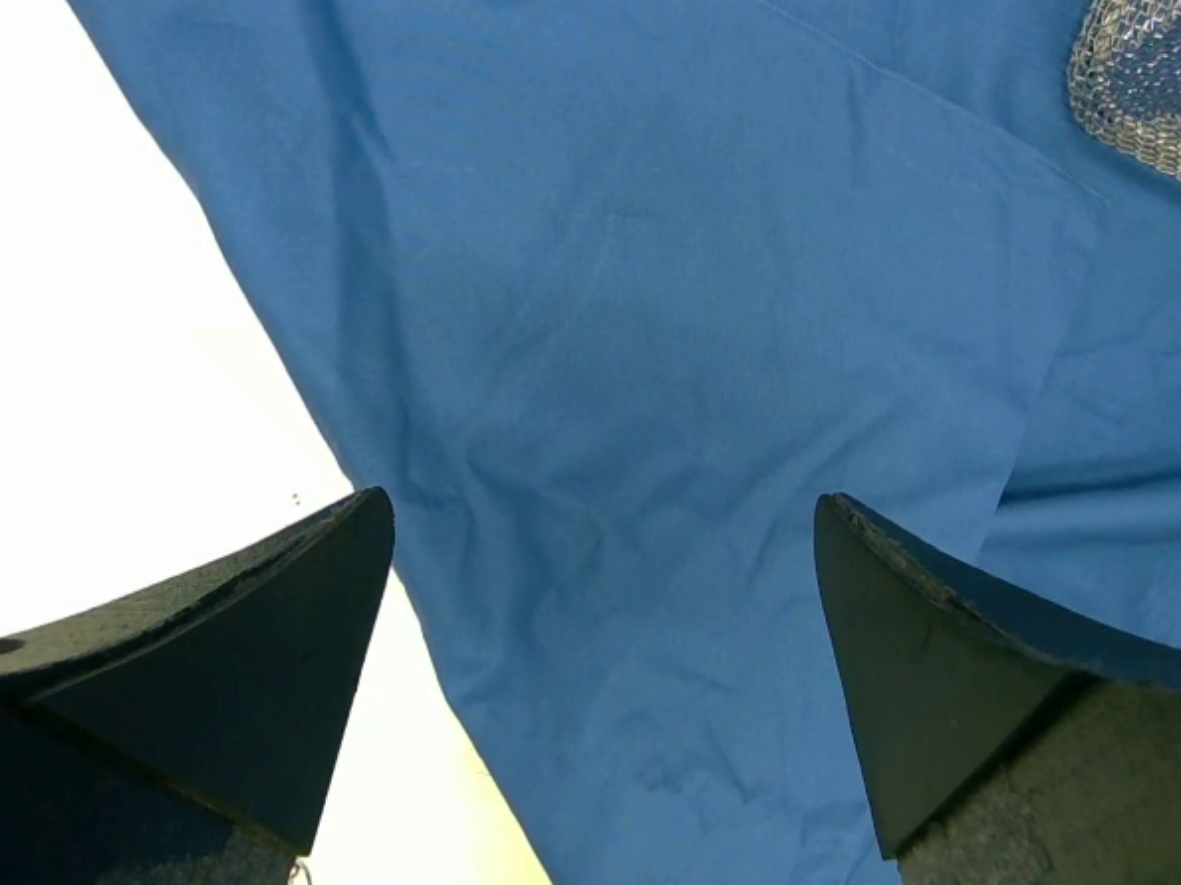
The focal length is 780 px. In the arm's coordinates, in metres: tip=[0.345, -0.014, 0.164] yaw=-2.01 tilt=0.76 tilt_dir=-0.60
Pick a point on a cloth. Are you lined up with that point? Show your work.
Cloth: at (656, 270)
Spot straight below the gripper: (563, 409)
Gap right in the image ≈ 0.034 m
Gap up in the image ≈ 0.051 m
Image right, in the arm's axes = (cos(yaw), sin(yaw)) = (cos(-2.01), sin(-2.01)) = (-0.425, -0.905)
Image up, in the arm's axes = (-sin(yaw), cos(yaw)) = (0.905, -0.425)
Move = gap right × image right + gap up × image up = 0.034 × (-0.425, -0.905) + 0.051 × (0.905, -0.425) = (0.032, -0.052) m
New position = tip + move = (0.345, -0.014) + (0.032, -0.052) = (0.377, -0.066) m
Length of the move = √(0.032² + (-0.052)²) = 0.061 m
Lined up (within 0.02 m)? 0.061 ≥ 0.02, so no
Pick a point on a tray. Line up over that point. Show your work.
Tray: at (1172, 52)
Spot straight below the gripper: (563, 409)
Gap right in the image ≈ 0.185 m
Gap up in the image ≈ 0.118 m
Image right, in the arm's axes = (cos(yaw), sin(yaw)) = (cos(-2.01), sin(-2.01)) = (-0.425, -0.905)
Image up, in the arm's axes = (-sin(yaw), cos(yaw)) = (0.905, -0.425)
Move = gap right × image right + gap up × image up = 0.185 × (-0.425, -0.905) + 0.118 × (0.905, -0.425) = (0.028, -0.218) m
New position = tip + move = (0.345, -0.014) + (0.028, -0.218) = (0.373, -0.232) m
Length of the move = √(0.028² + (-0.218)²) = 0.220 m
Lined up to begin with (within 0.02 m)? 0.220 ≥ 0.02, so no
